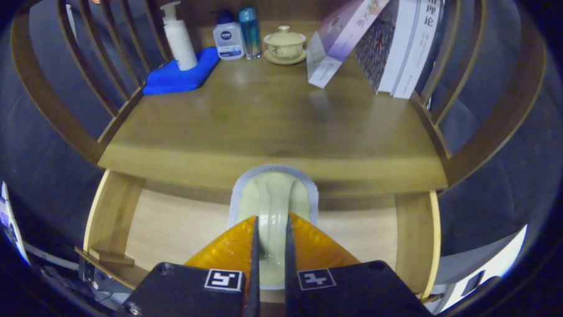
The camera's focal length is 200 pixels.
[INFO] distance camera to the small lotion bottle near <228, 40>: 14 inches
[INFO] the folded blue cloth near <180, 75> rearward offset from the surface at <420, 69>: 4 inches
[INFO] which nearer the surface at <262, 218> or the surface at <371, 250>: The surface at <262, 218>
